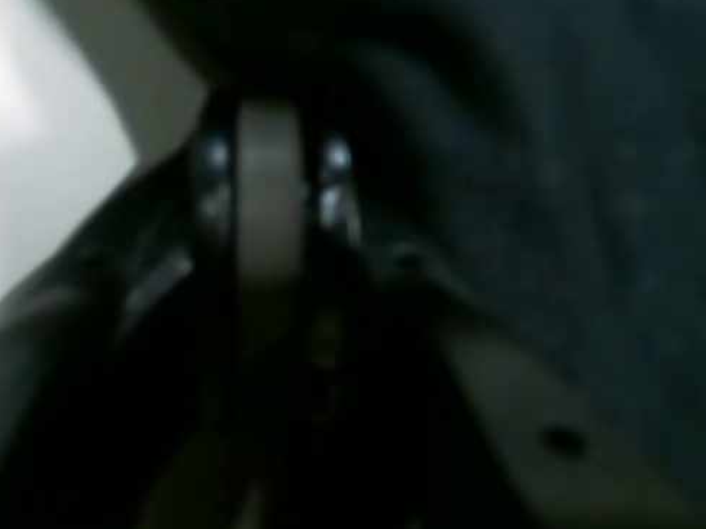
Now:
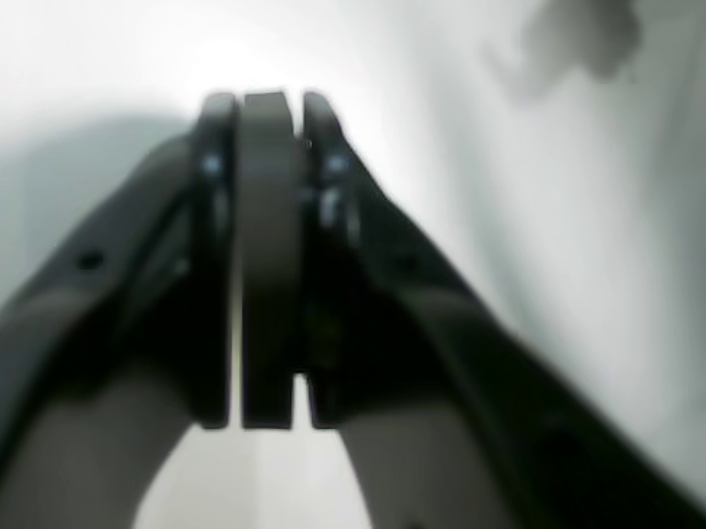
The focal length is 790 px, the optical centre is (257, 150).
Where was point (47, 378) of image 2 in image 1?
on the gripper
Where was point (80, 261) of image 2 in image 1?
on the gripper
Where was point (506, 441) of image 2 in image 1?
on the gripper
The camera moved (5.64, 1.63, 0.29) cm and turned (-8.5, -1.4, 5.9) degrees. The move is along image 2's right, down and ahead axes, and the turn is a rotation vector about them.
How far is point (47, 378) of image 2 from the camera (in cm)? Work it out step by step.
In image 1: it moves with the camera, so can't triangulate
Depth by eye ≈ 6.9 cm
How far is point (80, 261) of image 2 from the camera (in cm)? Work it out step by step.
In image 1: it moves with the camera, so can't triangulate
Depth by eye ≈ 8.5 cm
